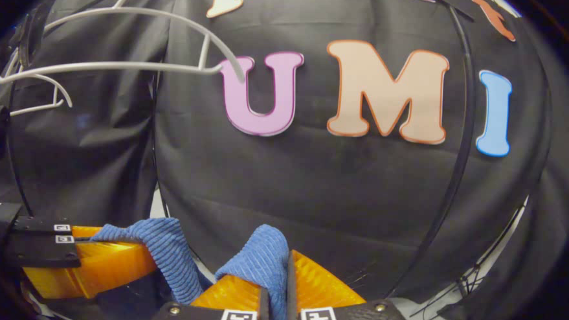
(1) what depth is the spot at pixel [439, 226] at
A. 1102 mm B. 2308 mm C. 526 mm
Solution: C. 526 mm
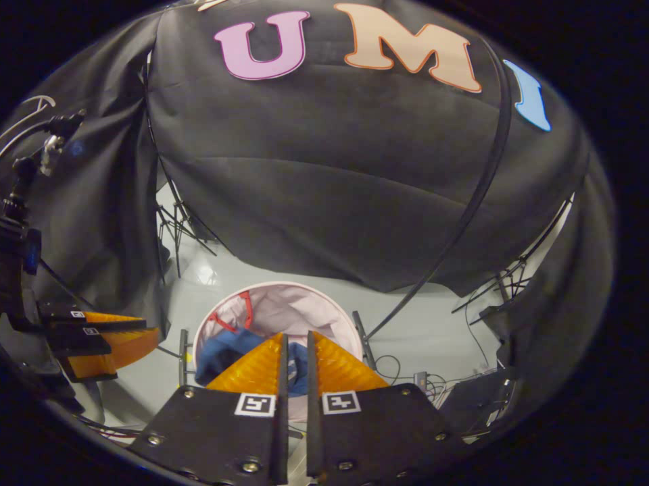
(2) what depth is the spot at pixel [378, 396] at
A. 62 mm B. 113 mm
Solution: A. 62 mm
